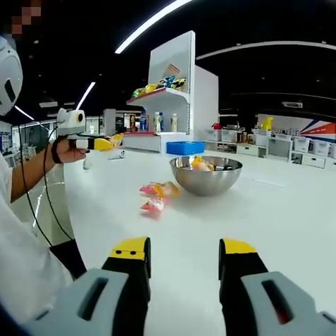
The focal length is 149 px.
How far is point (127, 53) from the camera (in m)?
2.401
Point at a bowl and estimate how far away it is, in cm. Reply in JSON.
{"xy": [206, 174], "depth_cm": 31.6}
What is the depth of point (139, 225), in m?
0.258
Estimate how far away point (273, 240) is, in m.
0.207
